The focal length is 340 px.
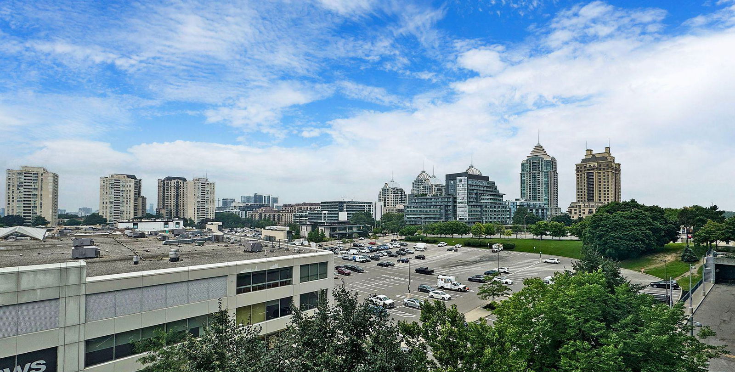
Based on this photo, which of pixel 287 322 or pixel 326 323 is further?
pixel 287 322

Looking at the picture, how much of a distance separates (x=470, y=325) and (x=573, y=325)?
182 inches

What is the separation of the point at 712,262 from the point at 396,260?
4959 centimetres

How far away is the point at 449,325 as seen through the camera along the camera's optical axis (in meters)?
15.5

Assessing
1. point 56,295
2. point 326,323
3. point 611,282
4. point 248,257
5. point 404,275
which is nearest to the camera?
point 326,323

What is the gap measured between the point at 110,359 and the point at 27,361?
10.1ft

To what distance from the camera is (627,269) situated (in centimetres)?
5856

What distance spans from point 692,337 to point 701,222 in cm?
8582

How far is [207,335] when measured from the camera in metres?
10.8

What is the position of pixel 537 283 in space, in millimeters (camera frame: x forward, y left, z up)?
(23250, -11776, -6740)

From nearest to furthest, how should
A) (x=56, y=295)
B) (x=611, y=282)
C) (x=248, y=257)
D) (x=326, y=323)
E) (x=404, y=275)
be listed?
(x=326, y=323) < (x=56, y=295) < (x=611, y=282) < (x=248, y=257) < (x=404, y=275)

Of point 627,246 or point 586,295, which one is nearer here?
point 586,295

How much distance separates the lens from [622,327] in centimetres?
1566

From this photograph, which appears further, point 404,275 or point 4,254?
point 404,275

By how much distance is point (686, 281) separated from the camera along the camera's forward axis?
150 ft

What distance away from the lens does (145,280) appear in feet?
57.6

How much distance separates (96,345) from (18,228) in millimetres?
33567

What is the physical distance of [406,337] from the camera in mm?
15781

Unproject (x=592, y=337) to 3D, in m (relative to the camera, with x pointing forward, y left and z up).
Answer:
(16.09, -10.80, -7.29)

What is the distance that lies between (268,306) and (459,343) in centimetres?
1342

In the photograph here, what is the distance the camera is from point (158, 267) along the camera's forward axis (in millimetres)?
21047

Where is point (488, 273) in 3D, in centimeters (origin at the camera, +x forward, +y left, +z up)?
(5422, -1958, -1416)

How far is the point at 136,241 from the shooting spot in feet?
126
